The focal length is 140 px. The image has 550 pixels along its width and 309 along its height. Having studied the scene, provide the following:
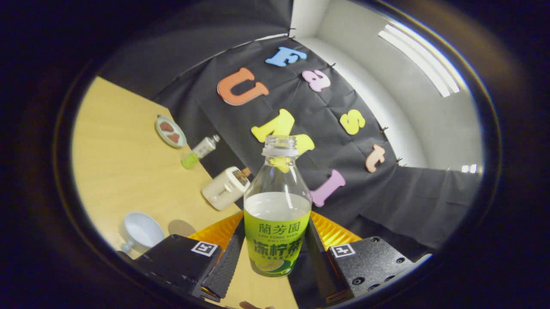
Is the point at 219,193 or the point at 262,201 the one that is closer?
the point at 262,201

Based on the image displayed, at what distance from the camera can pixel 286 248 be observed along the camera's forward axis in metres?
0.102

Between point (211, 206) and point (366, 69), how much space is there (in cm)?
189.1

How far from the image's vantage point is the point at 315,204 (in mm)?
877

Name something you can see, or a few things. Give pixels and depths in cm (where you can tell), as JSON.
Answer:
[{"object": "bottle", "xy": [277, 214], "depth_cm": 10.1}, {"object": "table", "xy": [129, 171]}]

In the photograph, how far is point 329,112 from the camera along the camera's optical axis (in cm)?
92.6

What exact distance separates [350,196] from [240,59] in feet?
4.869

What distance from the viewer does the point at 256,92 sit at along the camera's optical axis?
814 mm

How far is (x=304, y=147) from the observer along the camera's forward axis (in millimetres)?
890

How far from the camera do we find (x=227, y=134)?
77.7cm

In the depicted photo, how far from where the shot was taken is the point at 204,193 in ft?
1.589

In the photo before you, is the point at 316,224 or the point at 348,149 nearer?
the point at 316,224

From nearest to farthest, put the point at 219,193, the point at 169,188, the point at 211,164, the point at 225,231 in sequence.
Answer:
the point at 225,231, the point at 169,188, the point at 219,193, the point at 211,164

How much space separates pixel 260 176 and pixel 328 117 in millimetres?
950

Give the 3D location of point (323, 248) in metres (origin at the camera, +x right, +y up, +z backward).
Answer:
(0.031, -0.074, -0.072)

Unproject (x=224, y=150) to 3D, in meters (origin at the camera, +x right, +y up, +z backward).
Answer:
(-0.320, 0.046, -0.773)

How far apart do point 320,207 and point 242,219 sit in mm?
901

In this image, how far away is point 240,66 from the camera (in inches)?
30.45
